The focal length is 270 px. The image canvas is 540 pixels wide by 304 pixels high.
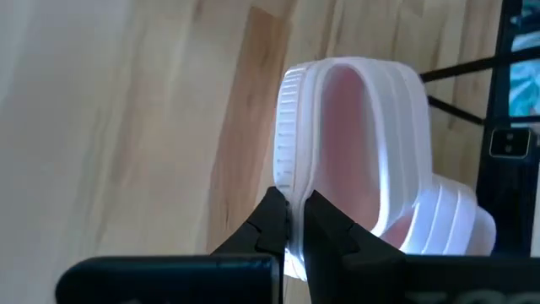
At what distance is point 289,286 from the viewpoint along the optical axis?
25.7cm

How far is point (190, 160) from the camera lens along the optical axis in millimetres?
211

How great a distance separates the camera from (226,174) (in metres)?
0.226

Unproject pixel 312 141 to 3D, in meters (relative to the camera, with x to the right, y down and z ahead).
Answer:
(0.014, -0.005, 0.097)

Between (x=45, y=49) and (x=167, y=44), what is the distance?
74 millimetres

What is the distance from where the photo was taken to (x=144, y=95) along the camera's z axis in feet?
0.640

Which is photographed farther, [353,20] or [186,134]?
[353,20]

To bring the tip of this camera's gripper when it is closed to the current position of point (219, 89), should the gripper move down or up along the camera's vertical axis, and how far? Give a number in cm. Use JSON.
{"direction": "up", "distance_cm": 7.2}

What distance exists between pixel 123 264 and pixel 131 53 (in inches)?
7.69

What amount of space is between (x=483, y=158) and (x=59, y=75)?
52.3 cm

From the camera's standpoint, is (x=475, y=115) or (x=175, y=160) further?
(x=475, y=115)

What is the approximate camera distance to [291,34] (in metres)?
0.253

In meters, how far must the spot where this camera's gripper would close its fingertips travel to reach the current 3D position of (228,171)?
0.126

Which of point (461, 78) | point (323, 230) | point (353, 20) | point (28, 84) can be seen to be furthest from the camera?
point (461, 78)

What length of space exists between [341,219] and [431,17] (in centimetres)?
39.0

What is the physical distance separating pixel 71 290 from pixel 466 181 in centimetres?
47.9

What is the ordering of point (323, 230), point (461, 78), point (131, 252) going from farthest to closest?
point (461, 78)
point (131, 252)
point (323, 230)

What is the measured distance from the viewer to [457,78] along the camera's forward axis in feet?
1.267

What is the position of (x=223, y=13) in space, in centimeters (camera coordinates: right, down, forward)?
(-4.0, -11.4, 22.1)

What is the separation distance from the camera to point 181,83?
20.7 centimetres

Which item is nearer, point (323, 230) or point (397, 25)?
point (323, 230)

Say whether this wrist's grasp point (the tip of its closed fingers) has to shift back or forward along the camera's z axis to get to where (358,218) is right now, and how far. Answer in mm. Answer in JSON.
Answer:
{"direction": "forward", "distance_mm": 21}

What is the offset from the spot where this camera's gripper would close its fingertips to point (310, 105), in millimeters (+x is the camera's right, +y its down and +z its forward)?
(4, -37, -8)

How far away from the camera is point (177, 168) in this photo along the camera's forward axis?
8.15 inches

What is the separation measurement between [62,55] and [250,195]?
0.538 feet

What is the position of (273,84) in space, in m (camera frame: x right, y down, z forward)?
(0.002, -0.063, 0.245)

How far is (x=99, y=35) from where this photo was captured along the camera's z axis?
0.181 metres
